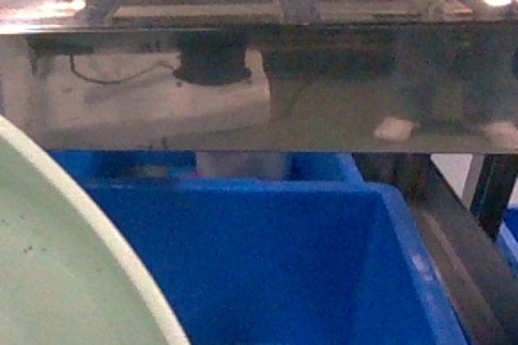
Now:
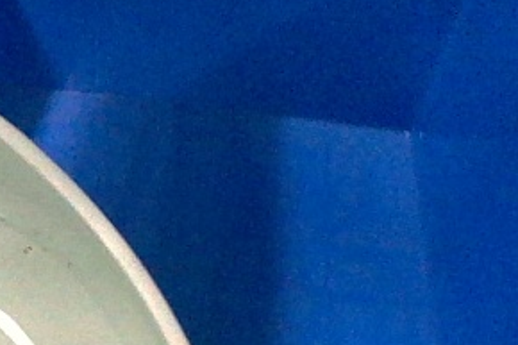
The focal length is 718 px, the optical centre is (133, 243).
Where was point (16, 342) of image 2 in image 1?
moved
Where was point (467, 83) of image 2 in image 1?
[374, 314]
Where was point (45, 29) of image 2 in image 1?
hidden
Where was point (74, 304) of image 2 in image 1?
moved
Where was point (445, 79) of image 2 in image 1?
[364, 310]
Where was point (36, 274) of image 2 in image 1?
moved
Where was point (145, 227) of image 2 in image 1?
out of view
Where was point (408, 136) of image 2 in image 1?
out of view
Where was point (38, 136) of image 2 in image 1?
out of view
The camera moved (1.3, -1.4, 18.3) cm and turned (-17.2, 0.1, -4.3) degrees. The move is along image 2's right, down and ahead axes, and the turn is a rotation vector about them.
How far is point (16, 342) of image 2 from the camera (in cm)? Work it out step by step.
Same point in image 1: it moved, so can't triangulate
Depth ~ 11.2 cm
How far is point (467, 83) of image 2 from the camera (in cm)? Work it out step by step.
Same point in image 1: (374, 314)
Lens distortion: small
Corrected for the turn = (374, 314) rotated by (17.2, -0.1, 4.3) degrees = (378, 115)
Parallax in x = 378 - 467 = -89 px
Pixels from centre = 378 - 133 = 245 px
Depth = (focal length * move right - pixels from centre * move ahead) / parallax = (718 * 1.3 - 245 * 18.3) / (-89) = (933.4 - 4483.5) / (-89) = -3550.1 / (-89) = 39.9 cm
